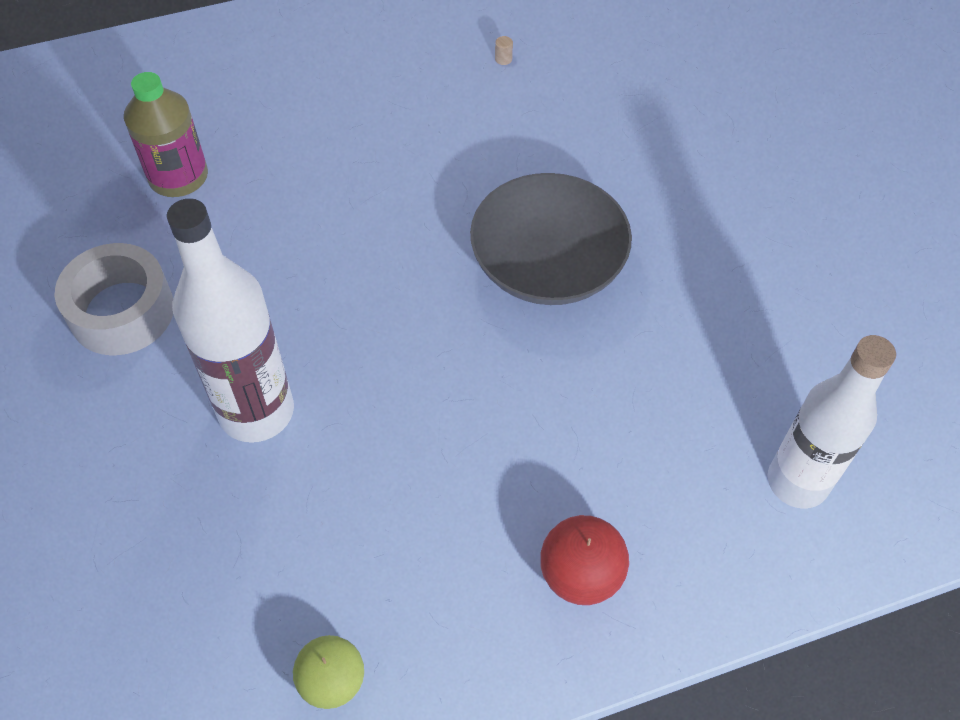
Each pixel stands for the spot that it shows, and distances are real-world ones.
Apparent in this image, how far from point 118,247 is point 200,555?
0.344m

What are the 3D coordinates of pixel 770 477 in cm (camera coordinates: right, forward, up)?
(27.7, 101.3, -11.2)

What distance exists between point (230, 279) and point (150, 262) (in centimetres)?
27.0

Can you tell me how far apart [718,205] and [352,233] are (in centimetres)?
41.3

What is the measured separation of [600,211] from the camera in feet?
3.802

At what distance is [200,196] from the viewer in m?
1.203

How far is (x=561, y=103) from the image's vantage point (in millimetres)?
1284

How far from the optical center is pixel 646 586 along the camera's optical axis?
0.964 m

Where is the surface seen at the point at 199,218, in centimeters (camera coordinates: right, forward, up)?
(-21.1, 80.1, 10.7)

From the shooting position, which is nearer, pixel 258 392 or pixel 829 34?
pixel 258 392

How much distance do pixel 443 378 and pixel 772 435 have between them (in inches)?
13.05

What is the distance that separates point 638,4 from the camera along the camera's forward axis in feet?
4.524

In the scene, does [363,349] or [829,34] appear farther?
[829,34]

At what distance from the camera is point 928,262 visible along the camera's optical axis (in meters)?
1.161

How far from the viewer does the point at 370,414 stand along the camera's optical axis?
1056mm

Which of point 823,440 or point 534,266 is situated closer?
point 823,440

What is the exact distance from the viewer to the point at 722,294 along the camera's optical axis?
3.728 ft

